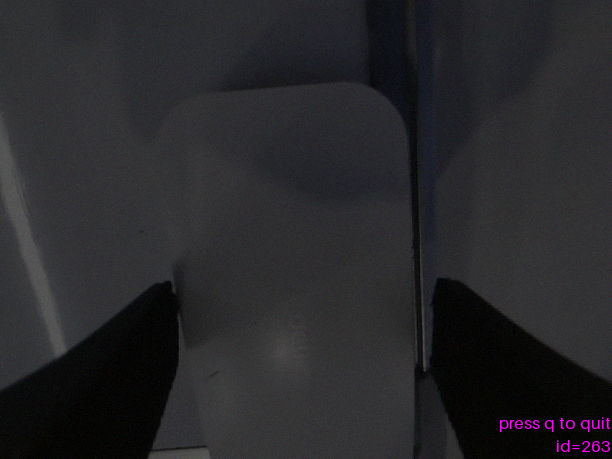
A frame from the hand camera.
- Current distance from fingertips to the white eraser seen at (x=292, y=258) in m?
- 0.014 metres
